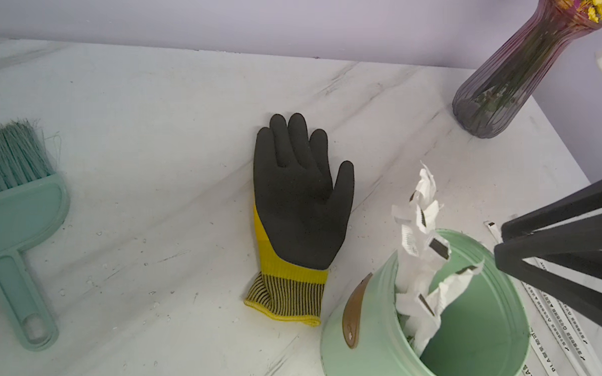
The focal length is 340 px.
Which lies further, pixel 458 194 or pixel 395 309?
pixel 458 194

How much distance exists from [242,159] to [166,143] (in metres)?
0.080

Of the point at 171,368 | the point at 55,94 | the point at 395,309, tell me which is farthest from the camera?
the point at 55,94

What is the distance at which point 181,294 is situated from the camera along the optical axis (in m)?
0.323

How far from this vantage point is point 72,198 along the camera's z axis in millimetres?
348

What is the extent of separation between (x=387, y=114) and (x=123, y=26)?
36.2 centimetres

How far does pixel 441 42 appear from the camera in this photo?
1.997 ft

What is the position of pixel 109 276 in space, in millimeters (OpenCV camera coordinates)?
(-162, 73, 319)

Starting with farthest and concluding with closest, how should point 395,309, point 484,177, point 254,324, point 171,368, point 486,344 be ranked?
1. point 484,177
2. point 254,324
3. point 171,368
4. point 486,344
5. point 395,309

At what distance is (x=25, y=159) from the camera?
349 millimetres

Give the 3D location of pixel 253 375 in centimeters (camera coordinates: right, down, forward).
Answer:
(-4.0, 15.5, 30.0)

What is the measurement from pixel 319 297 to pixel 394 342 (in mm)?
154

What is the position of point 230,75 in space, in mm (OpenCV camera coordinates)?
(-89, -138, 478)

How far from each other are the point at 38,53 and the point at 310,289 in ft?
1.240

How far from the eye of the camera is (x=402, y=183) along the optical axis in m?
0.456

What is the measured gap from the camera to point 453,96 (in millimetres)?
595

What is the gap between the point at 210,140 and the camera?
1.366 feet

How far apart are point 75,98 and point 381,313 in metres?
0.382

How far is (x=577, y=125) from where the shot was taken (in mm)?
632

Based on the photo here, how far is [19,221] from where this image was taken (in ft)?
1.059

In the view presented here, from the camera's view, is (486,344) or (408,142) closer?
(486,344)

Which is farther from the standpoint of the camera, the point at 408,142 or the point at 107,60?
the point at 408,142

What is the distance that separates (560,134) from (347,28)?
0.523 metres
